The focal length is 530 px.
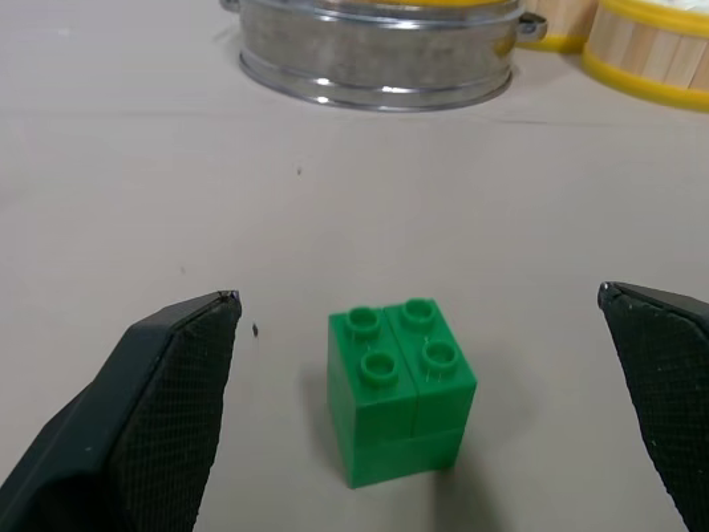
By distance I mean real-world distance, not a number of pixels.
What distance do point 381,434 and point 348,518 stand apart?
2.5 centimetres

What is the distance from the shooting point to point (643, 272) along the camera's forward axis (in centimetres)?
21.4

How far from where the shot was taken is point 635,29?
36.9cm

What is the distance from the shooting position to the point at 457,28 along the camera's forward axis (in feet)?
1.05

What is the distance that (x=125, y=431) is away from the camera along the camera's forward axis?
0.06 metres

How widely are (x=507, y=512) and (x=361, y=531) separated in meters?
0.04

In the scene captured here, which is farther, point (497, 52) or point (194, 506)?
point (497, 52)

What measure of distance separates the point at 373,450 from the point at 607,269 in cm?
14.2

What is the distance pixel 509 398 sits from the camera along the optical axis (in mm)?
155

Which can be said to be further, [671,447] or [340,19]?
[340,19]

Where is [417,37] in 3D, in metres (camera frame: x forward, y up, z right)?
(0.317, 0.138, 0.038)

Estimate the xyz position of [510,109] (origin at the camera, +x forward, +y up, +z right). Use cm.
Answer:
(36.0, 10.9, 10.8)

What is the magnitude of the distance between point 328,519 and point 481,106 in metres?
0.30

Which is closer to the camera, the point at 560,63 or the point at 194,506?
the point at 194,506

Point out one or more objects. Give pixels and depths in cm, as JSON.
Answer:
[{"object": "cube", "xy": [401, 388], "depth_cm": 11.9}]

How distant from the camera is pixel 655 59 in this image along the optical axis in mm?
367

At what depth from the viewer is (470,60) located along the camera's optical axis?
34.0 centimetres

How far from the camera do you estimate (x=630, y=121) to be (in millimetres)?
358
